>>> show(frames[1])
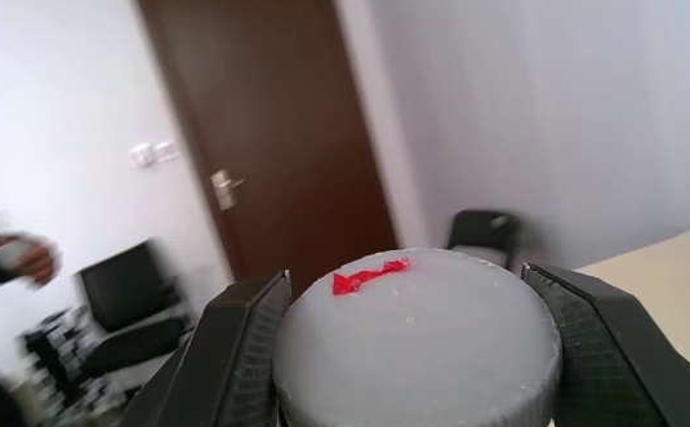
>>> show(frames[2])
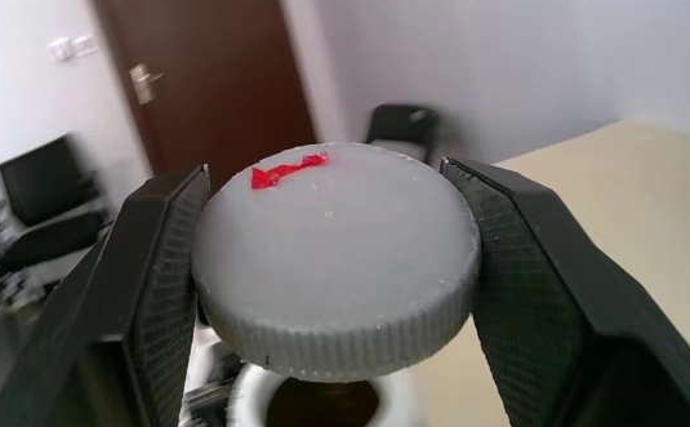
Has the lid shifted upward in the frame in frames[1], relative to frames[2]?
No
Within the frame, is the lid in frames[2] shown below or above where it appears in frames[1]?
Above
